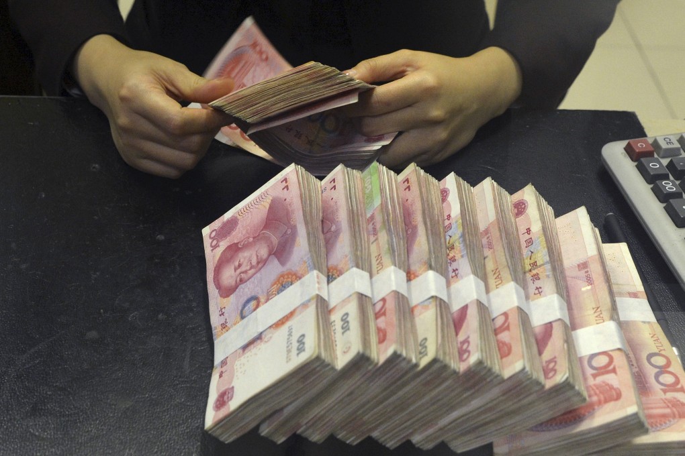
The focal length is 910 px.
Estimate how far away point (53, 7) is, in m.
0.649
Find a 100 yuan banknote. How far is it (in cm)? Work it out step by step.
Pixel: (260, 292)
Edge pixels: (223, 418), (284, 169)
Size in the image = sqrt((284 - 223)**2 + (418 - 169)**2) = 256 px
Real size ~ 13.8 cm
Depth = focal length * real size / size in the image = 910 * 13.8 / 256 = 49.1 cm
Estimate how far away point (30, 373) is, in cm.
48.6
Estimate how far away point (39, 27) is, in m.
0.652
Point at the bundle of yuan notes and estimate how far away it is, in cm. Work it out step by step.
Pixel: (424, 318)
Edge pixels: (399, 443), (434, 180)
Size in the image = sqrt((434 - 399)**2 + (443 - 180)**2) = 265 px
Real size ~ 13.5 cm
Depth = focal length * real size / size in the image = 910 * 13.5 / 265 = 46.4 cm
